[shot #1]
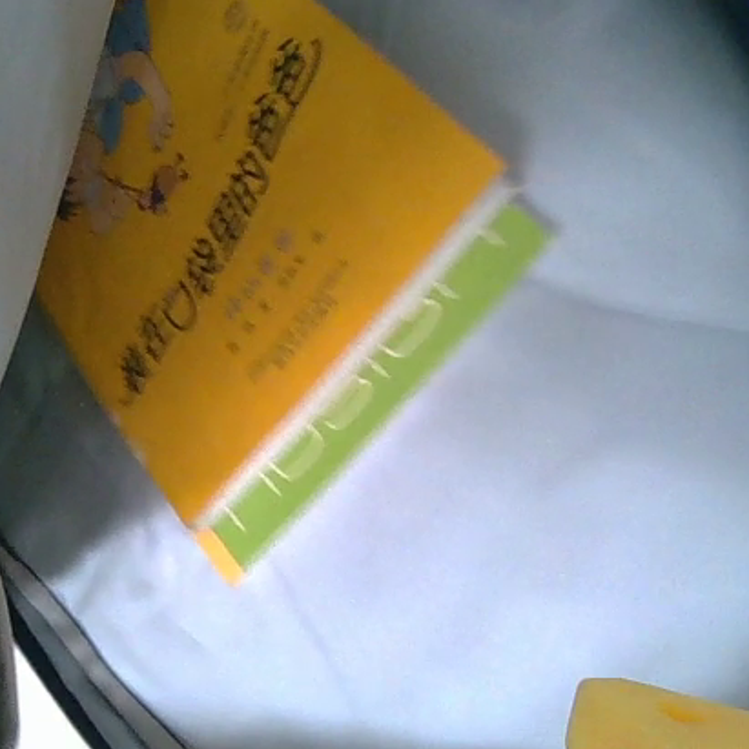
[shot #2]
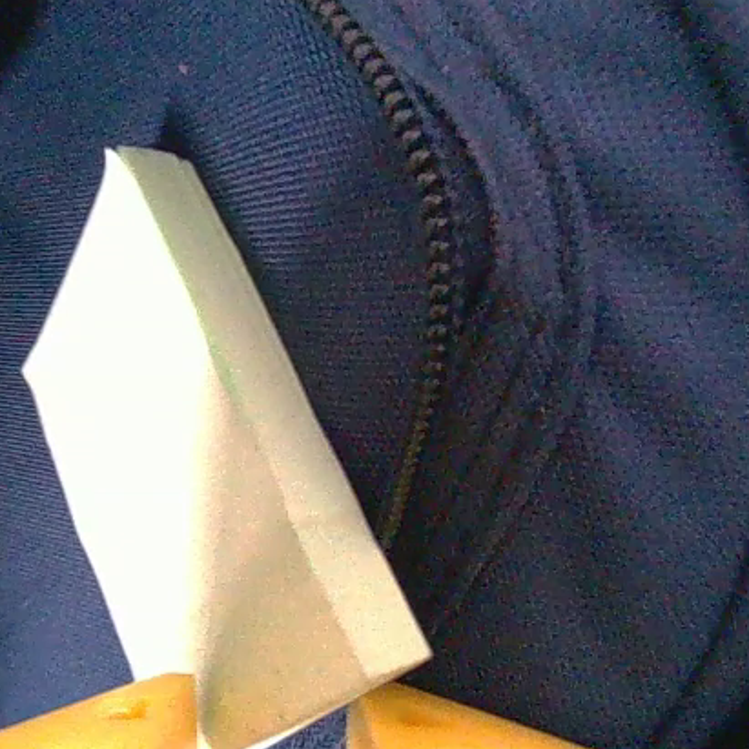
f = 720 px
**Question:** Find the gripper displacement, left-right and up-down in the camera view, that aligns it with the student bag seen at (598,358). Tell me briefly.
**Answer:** Move the gripper 3.2 cm right and 4.9 cm up.

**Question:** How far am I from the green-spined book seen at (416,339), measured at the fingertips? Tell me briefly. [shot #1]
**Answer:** It's 13.0 cm.

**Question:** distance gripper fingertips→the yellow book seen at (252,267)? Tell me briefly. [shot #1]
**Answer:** Looks like 15.1 cm.

